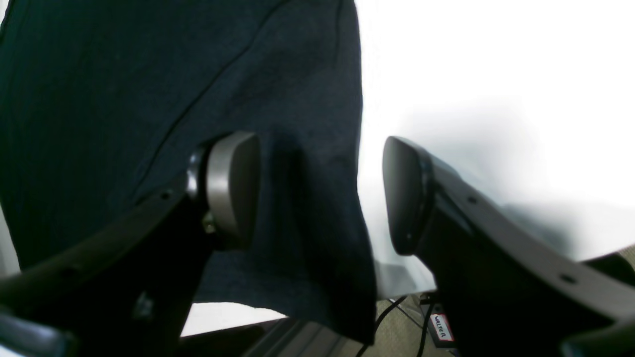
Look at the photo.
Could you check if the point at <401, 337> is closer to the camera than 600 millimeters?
nope
